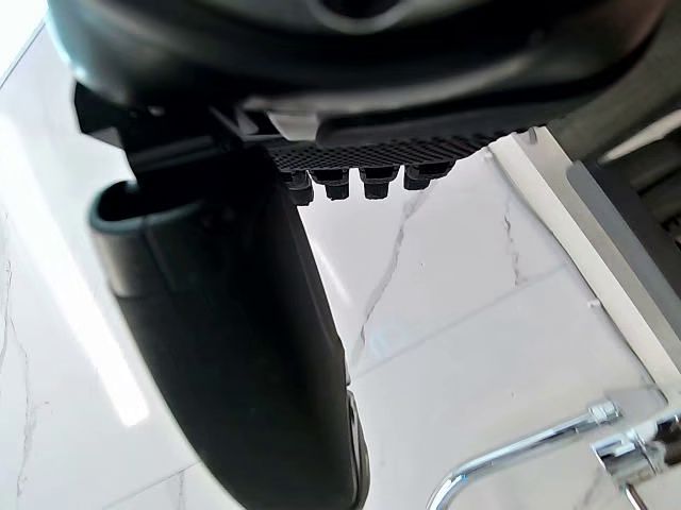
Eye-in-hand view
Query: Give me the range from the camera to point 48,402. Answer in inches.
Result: Somewhere near 24.8 inches.
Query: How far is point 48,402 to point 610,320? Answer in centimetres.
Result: Around 94.9 centimetres.
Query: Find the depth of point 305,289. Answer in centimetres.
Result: 6.2 centimetres, roughly.
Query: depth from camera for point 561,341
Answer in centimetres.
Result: About 38.6 centimetres from the camera.
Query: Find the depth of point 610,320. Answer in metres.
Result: 0.371 metres from the camera.
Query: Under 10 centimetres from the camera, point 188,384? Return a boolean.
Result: true
